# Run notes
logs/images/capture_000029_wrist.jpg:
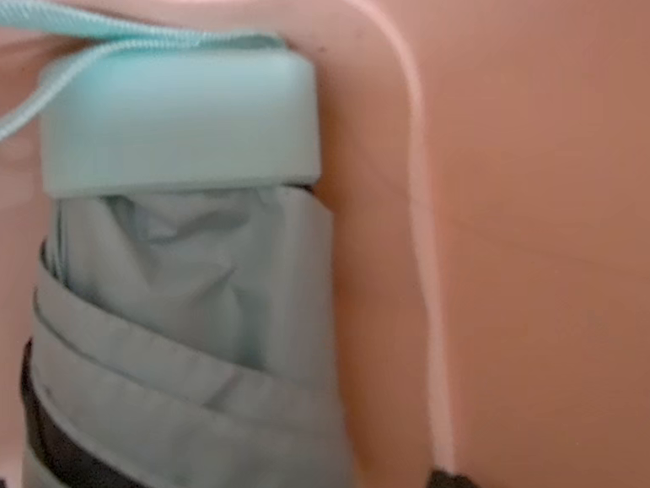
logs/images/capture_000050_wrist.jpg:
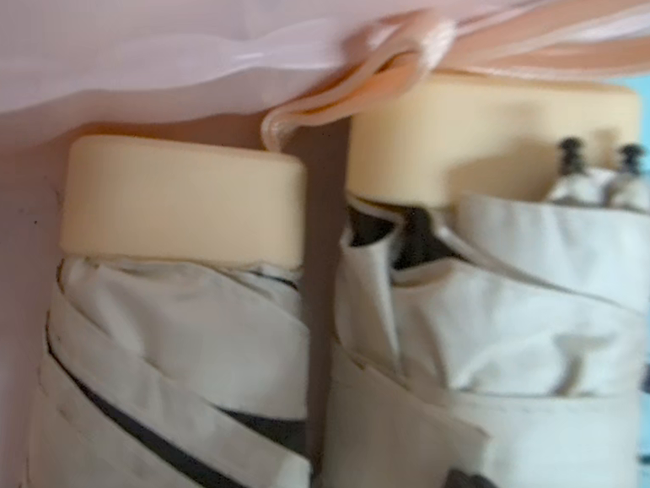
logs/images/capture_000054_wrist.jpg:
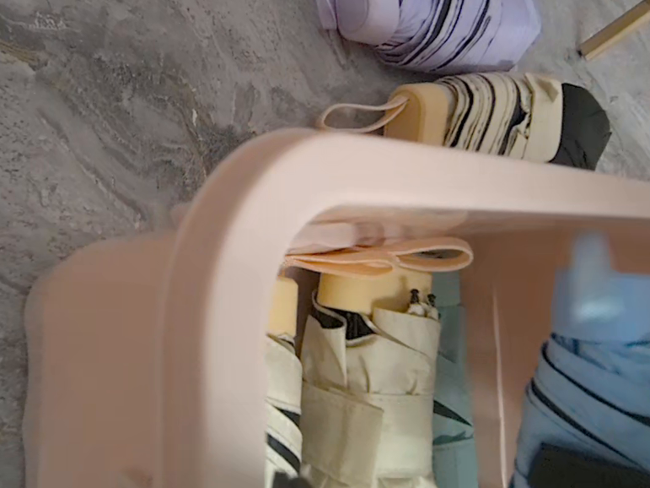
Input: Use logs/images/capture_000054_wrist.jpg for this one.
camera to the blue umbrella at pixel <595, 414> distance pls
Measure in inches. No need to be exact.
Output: 8in
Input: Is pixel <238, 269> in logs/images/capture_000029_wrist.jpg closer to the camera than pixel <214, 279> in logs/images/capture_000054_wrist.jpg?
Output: no
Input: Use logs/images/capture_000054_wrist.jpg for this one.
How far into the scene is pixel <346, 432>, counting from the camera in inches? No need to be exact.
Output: 9in
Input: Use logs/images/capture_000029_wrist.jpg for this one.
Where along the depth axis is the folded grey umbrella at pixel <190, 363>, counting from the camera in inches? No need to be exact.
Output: 4in
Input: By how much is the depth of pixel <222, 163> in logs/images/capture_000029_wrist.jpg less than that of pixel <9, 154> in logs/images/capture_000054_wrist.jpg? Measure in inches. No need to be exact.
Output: 4in
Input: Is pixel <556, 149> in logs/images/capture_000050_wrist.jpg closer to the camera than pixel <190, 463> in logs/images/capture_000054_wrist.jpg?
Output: no
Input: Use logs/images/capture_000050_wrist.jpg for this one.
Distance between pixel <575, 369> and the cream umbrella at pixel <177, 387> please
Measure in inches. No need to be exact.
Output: 3in
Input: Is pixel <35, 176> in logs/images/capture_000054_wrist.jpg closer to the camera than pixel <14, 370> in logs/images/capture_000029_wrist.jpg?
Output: no
